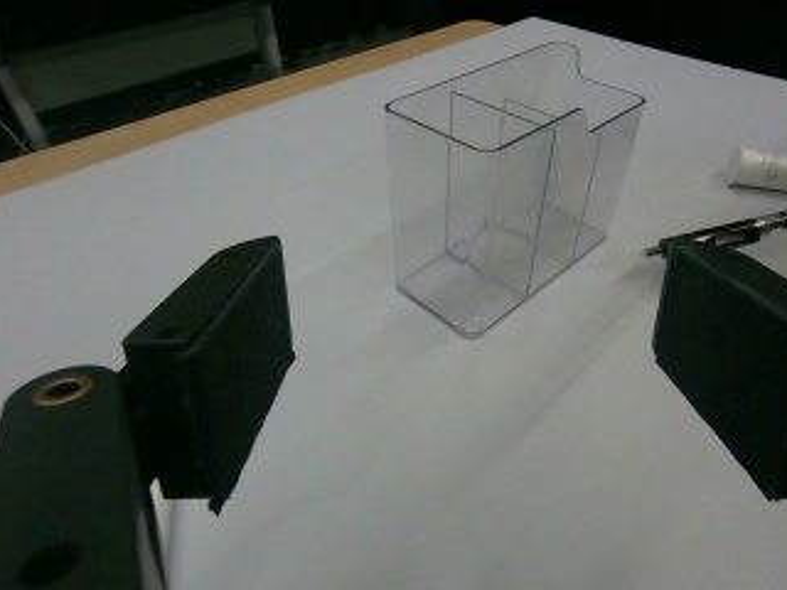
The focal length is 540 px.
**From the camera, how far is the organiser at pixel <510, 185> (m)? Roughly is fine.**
0.22 m.

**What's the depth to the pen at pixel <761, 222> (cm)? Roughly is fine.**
I'd estimate 28 cm.

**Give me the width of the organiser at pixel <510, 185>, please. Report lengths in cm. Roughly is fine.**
Close to 13 cm.

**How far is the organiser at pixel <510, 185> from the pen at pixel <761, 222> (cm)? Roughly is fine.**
~16 cm

